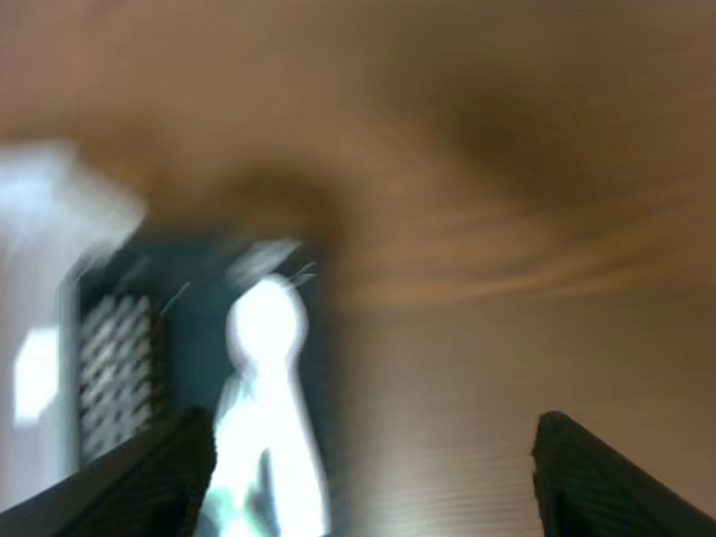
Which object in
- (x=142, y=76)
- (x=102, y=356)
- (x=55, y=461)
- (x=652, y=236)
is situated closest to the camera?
(x=102, y=356)

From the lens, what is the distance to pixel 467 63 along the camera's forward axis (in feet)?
1.059

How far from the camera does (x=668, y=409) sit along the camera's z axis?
0.950ft

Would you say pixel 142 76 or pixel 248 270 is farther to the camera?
pixel 142 76

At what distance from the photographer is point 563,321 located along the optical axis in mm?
301

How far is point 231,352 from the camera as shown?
1.017ft

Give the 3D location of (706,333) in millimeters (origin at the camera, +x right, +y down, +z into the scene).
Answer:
(211, 40, 291)

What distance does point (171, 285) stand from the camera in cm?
31.1

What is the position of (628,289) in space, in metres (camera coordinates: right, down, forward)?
(0.167, 0.013, 0.299)

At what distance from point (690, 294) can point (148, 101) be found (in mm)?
376

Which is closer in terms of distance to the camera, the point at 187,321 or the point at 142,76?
the point at 187,321

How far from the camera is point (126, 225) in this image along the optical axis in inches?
13.14

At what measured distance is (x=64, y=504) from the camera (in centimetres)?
6.4

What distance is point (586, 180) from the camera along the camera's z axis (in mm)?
308

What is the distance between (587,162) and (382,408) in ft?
0.664

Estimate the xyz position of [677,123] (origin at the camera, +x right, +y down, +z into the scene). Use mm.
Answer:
(203, -92, 305)

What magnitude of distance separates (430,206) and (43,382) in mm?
280

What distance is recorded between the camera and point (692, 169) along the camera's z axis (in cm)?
30.1

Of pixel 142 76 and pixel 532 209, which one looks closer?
pixel 532 209

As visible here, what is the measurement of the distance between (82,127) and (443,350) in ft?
0.949

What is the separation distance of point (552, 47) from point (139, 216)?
296 millimetres

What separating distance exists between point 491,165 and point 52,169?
29.9 cm

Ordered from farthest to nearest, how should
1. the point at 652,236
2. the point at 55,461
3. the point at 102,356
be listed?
1. the point at 55,461
2. the point at 652,236
3. the point at 102,356
